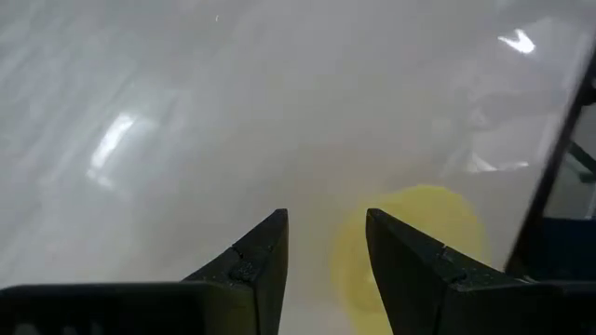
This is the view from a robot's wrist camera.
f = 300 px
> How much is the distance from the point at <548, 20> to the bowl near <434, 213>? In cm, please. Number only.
28.7
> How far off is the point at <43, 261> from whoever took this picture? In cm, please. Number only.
18.1
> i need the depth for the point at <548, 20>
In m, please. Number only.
0.355
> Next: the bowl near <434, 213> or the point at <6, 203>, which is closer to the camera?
point at <6, 203>
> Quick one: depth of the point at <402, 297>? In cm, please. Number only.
7.8
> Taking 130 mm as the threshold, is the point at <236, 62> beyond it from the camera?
Yes
